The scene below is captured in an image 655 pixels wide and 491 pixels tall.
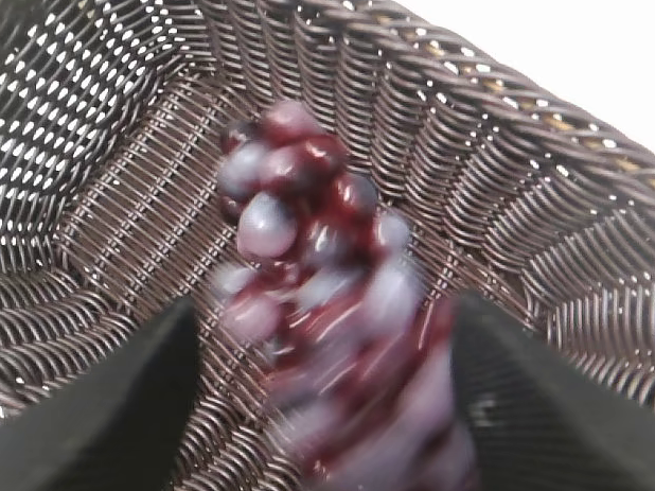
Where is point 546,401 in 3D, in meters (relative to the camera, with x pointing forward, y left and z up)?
(0.073, -0.030, -0.021)

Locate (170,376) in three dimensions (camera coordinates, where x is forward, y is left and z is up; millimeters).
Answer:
(85, 25, -21)

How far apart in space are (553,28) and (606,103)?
0.155 feet

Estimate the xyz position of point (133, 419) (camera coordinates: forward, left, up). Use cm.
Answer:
(7.4, 2.7, -2.4)

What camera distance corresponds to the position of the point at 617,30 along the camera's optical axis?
25.4cm

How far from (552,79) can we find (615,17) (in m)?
0.04

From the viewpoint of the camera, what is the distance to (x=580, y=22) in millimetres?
258

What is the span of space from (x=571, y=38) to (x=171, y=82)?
21.3cm

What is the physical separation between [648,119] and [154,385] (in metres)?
0.25

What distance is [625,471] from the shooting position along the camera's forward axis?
0.192ft

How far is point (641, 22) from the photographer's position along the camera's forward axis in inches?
9.85

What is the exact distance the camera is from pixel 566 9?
10.21 inches

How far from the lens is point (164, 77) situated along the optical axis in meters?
0.29

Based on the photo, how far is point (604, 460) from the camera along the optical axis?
2.42 inches

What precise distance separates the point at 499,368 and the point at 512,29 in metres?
0.23

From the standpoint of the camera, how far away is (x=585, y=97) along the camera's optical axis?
251 mm

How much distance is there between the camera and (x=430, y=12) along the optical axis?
0.27 m
